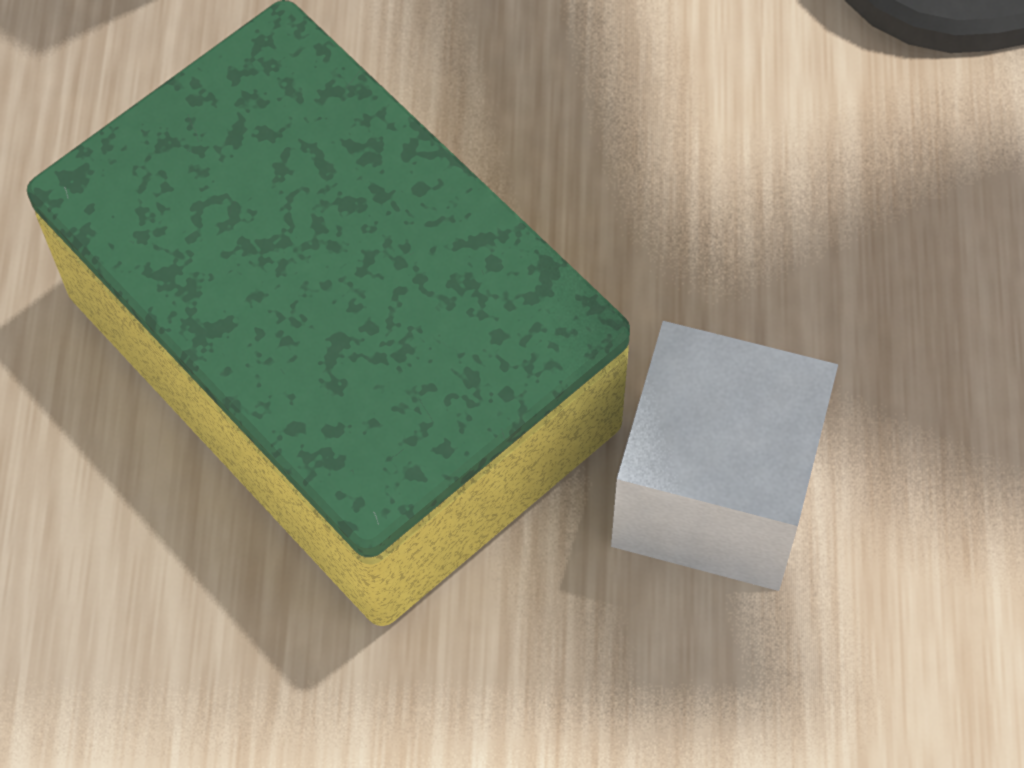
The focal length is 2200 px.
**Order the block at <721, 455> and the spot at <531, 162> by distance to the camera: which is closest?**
the block at <721, 455>

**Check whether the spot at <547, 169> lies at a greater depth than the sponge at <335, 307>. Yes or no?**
yes

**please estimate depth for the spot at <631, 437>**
35.4 cm

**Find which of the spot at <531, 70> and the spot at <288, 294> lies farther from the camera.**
the spot at <531, 70>

